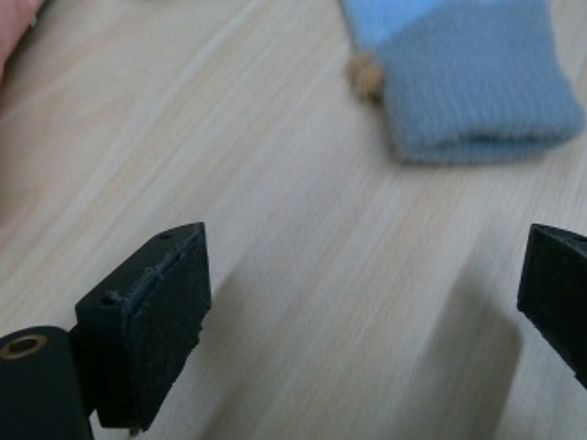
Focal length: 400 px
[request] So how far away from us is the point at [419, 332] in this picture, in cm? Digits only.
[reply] 10.2
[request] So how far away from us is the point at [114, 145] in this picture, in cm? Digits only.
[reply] 13.3
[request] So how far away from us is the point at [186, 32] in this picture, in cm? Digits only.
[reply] 15.4
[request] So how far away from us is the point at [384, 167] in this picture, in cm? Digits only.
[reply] 12.3
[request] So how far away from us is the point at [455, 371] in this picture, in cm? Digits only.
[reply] 9.8
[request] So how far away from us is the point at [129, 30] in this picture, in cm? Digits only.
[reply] 15.6
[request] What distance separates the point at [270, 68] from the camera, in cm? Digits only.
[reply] 14.3
